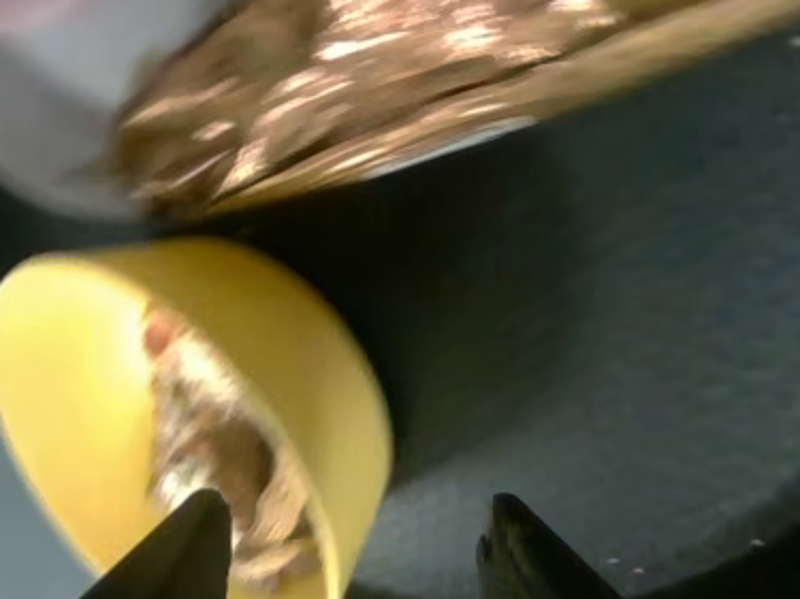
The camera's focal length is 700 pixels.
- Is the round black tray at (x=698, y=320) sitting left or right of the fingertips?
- right
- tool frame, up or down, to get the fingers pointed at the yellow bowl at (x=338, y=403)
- down
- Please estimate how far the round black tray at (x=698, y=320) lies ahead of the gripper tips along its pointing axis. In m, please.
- 0.048 m
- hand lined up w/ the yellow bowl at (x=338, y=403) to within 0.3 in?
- no
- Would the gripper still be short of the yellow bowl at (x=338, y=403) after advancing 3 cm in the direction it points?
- yes
